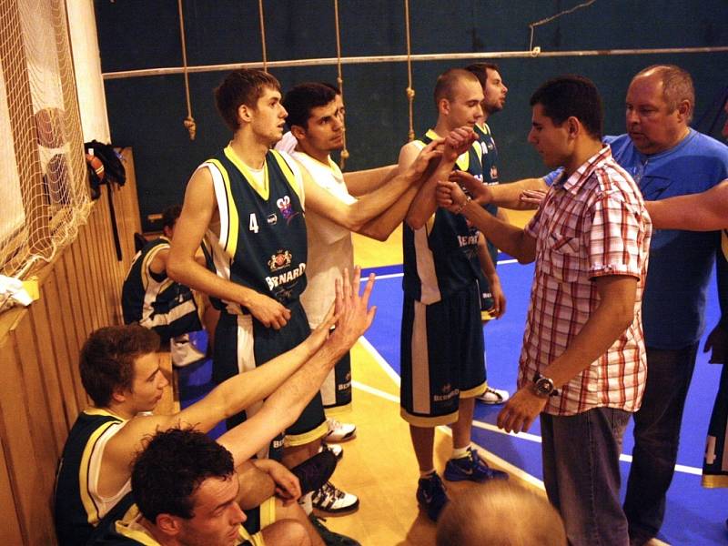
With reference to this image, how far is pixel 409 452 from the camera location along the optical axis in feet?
12.3

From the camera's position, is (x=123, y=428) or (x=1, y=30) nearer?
(x=123, y=428)

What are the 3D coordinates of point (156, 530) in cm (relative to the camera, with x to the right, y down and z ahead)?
(-54, 67, 183)

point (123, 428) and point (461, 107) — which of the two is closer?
point (123, 428)

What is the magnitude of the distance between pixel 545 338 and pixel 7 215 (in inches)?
78.3

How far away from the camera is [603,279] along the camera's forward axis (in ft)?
6.82

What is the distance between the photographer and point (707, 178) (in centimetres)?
263

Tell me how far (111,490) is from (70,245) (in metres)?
1.58

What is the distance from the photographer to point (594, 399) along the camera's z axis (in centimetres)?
225

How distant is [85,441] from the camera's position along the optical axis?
207 centimetres

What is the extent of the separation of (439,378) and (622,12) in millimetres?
8646

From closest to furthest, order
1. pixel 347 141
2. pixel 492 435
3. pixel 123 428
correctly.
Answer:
pixel 123 428
pixel 492 435
pixel 347 141

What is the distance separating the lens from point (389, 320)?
577 centimetres

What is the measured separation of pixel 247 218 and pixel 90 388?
0.82 metres

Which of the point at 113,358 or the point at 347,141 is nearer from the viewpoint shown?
the point at 113,358

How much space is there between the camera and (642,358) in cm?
231

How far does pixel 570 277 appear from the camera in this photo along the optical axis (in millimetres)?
2240

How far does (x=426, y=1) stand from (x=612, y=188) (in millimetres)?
8064

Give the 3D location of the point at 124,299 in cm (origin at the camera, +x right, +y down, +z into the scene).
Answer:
(-147, 16, 433)

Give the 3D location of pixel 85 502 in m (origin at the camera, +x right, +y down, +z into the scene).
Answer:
(-0.80, 0.66, 2.04)

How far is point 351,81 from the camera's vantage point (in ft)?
31.0

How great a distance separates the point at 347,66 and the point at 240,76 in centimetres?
695

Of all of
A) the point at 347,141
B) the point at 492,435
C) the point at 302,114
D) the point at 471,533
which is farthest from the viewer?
the point at 347,141
